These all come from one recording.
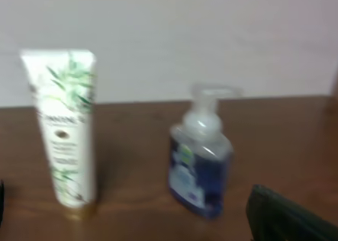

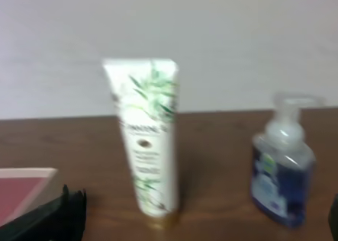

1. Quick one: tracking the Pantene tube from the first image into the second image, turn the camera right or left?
right
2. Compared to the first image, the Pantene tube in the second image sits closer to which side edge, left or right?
right
